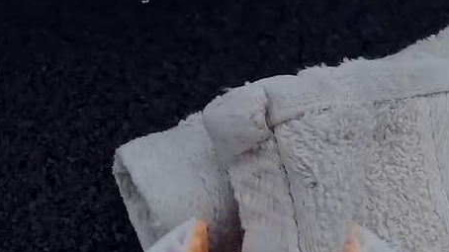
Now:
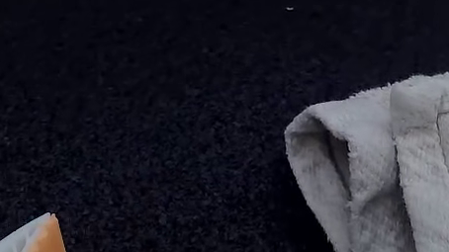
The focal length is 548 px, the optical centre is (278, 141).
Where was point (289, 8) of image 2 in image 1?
[144, 1]
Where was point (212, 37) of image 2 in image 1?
[51, 51]
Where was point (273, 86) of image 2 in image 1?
[114, 105]
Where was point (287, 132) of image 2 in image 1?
[114, 173]
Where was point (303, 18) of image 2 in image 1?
[159, 11]
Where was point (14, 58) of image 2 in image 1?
out of view
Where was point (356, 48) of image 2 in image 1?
[222, 42]
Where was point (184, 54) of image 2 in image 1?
[20, 78]
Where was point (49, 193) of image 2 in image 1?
out of view
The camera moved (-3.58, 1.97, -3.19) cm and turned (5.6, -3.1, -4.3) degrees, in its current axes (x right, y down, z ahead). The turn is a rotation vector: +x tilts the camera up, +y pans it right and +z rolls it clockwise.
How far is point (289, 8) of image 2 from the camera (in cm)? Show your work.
In image 1: (144, 1)
Lens distortion: too large to triangulate
Depth ≈ 20.7 cm
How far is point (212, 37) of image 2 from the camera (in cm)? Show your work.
In image 1: (51, 51)
Lens distortion: too large to triangulate
Depth ≈ 19.0 cm
